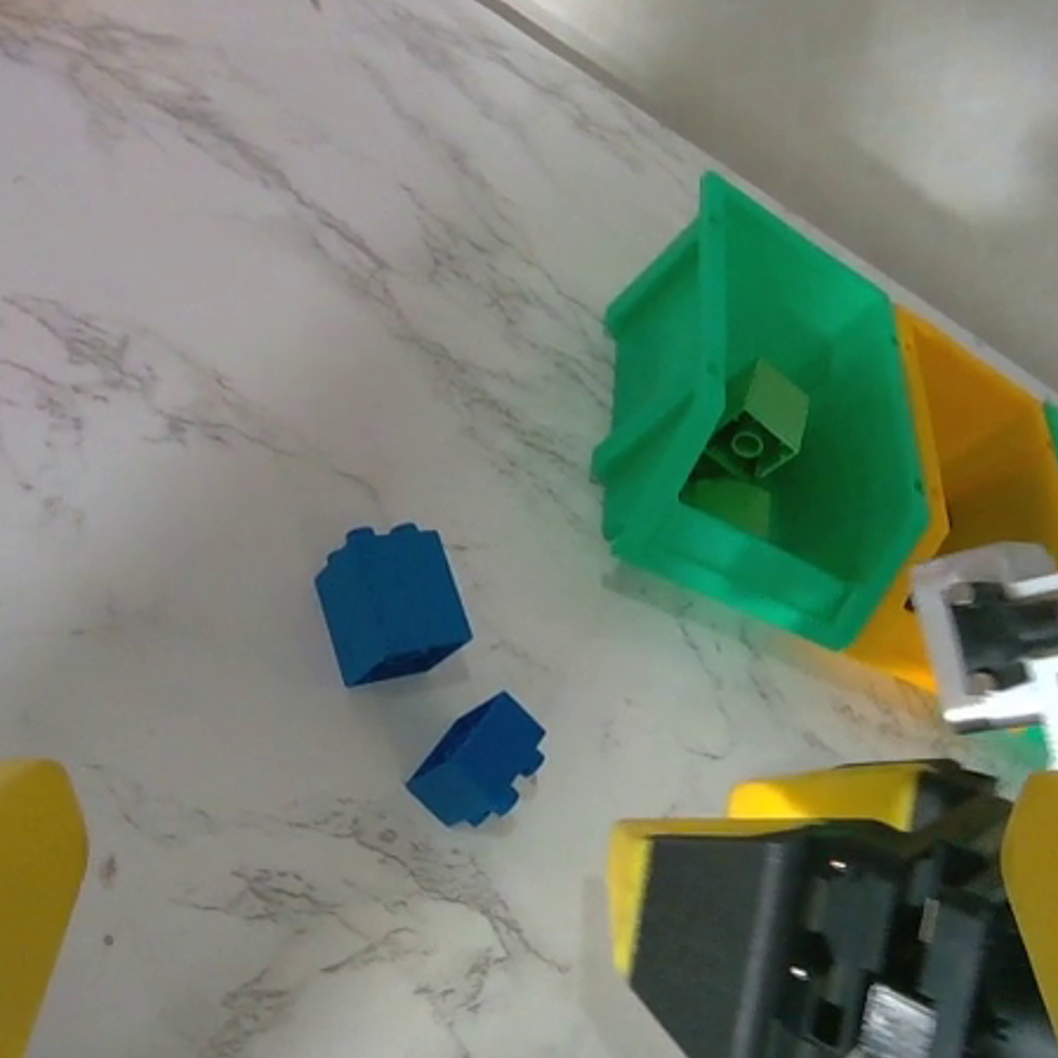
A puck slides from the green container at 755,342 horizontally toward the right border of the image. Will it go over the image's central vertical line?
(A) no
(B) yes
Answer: (A)
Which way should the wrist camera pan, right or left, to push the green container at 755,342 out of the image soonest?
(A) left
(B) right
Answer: (A)
